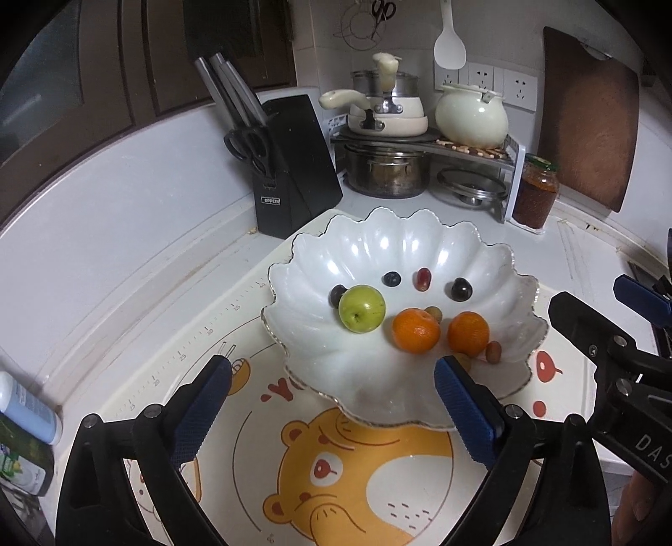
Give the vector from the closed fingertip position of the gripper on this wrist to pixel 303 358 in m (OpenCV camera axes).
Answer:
(-0.025, 0.028, 0.086)

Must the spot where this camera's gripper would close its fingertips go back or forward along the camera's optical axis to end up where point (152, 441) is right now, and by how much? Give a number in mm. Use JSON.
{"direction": "back", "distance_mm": 80}

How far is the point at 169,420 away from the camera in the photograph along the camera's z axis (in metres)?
0.062

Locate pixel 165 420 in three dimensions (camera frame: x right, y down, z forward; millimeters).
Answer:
(-54, 44, 62)

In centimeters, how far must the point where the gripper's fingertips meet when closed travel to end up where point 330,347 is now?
13.2

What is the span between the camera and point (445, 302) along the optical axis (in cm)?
29.5

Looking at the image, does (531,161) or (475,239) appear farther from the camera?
(531,161)

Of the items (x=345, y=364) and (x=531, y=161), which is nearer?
(x=345, y=364)

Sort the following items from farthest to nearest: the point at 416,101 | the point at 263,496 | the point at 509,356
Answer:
the point at 416,101 > the point at 509,356 > the point at 263,496

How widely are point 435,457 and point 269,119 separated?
1.416 ft

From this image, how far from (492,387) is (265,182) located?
412mm

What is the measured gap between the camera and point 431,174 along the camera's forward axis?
55.0 centimetres

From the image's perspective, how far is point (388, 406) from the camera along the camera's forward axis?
197 mm

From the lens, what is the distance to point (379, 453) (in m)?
0.186

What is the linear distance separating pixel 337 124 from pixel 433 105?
0.839 feet

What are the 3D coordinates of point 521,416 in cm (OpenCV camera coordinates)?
(6.2, 4.3, 6.0)

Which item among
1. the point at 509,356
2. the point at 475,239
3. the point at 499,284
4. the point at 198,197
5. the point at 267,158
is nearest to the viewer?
the point at 509,356

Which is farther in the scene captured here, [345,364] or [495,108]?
[495,108]

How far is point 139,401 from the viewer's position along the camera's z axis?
224 mm

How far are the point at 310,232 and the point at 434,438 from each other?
0.349 m

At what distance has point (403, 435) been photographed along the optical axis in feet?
0.645

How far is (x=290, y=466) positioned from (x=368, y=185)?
51.6 cm

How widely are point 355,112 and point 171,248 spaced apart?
439 mm

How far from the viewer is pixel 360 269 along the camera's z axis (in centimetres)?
33.4

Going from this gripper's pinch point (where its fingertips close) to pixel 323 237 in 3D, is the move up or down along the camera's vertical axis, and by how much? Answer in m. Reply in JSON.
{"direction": "up", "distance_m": 0.096}

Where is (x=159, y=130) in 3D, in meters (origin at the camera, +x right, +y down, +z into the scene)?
(-0.249, -0.222, 0.258)

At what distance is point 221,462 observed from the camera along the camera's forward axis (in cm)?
18.3
